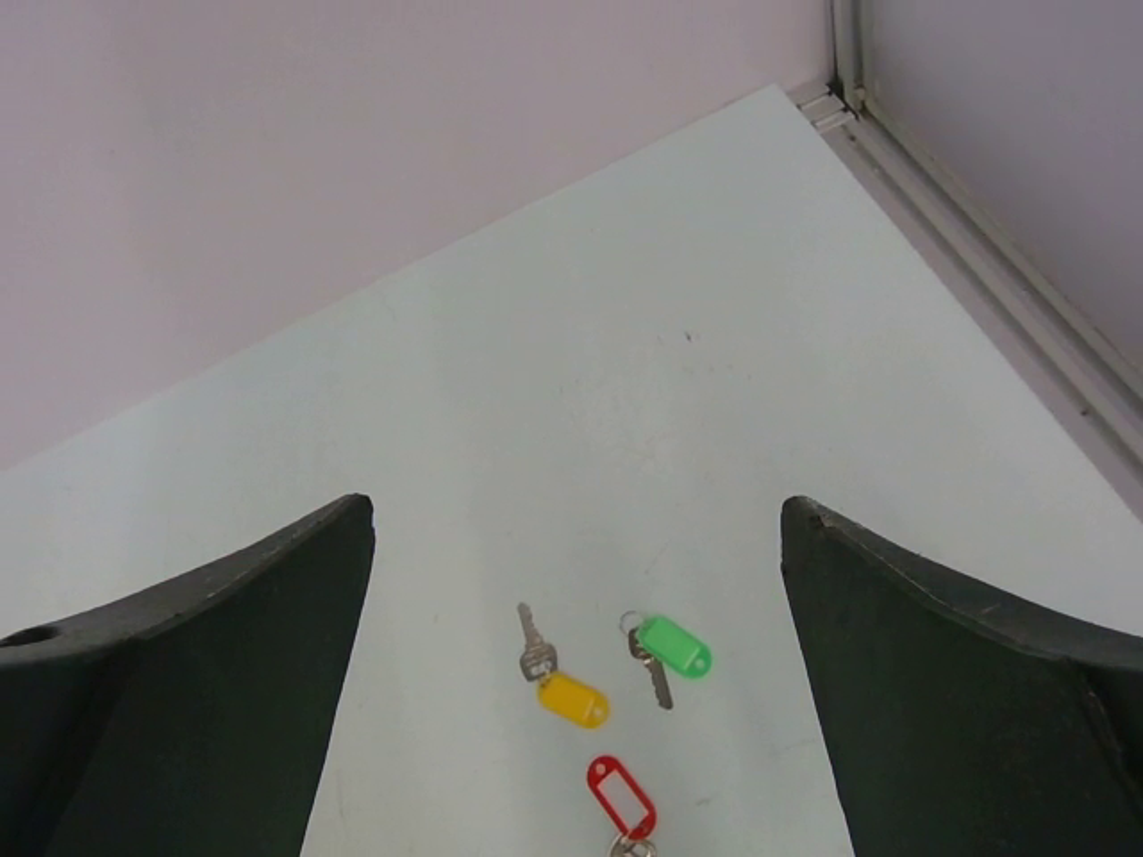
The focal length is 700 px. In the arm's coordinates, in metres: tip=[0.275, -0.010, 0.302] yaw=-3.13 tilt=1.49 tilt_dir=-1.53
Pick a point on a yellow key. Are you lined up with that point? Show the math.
Yellow key: at (561, 695)
Going straight down, the gripper lands at: (782, 747)
Gap right in the image ~ -0.126 m
Gap up in the image ~ 0.037 m
Image right, in the arm's axes = (cos(yaw), sin(yaw)) = (cos(-3.13), sin(-3.13)) = (-1.000, -0.012)
Image up, in the arm's axes = (-sin(yaw), cos(yaw)) = (0.012, -1.000)
Move = gap right * image right + gap up * image up = -0.126 * (-1.000, -0.012) + 0.037 * (0.012, -1.000) = (0.126, -0.035) m
Goal = tip + move = (0.275, -0.010) + (0.126, -0.035) = (0.401, -0.045) m
Distance to move = sqrt(0.126**2 + (-0.035)**2) = 0.131 m
Lined up (within 0.02 m)? 0.131 >= 0.02, so no
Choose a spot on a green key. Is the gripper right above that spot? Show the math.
Green key: at (665, 638)
Going straight down, the gripper lands at: (782, 747)
Gap right in the image ~ -0.057 m
Gap up in the image ~ 0.064 m
Image right, in the arm's axes = (cos(yaw), sin(yaw)) = (cos(-3.13), sin(-3.13)) = (-1.000, -0.012)
Image up, in the arm's axes = (-sin(yaw), cos(yaw)) = (0.012, -1.000)
Move = gap right * image right + gap up * image up = -0.057 * (-1.000, -0.012) + 0.064 * (0.012, -1.000) = (0.058, -0.063) m
Goal = tip + move = (0.275, -0.010) + (0.058, -0.063) = (0.333, -0.073) m
Distance to move = sqrt(0.058**2 + (-0.063)**2) = 0.086 m
Lined up (within 0.02 m)? 0.086 >= 0.02, so no
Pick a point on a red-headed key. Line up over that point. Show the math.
Red-headed key: at (625, 802)
Going straight down, the gripper lands at: (782, 747)
Gap right in the image ~ -0.088 m
Gap up in the image ~ -0.023 m
Image right, in the arm's axes = (cos(yaw), sin(yaw)) = (cos(-3.13), sin(-3.13)) = (-1.000, -0.012)
Image up, in the arm's axes = (-sin(yaw), cos(yaw)) = (0.012, -1.000)
Move = gap right * image right + gap up * image up = -0.088 * (-1.000, -0.012) + (-0.023) * (0.012, -1.000) = (0.088, 0.024) m
Goal = tip + move = (0.275, -0.010) + (0.088, 0.024) = (0.363, 0.014) m
Distance to move = sqrt(0.088**2 + 0.024**2) = 0.091 m
Lined up to begin with (within 0.02 m)? 0.091 >= 0.02, so no
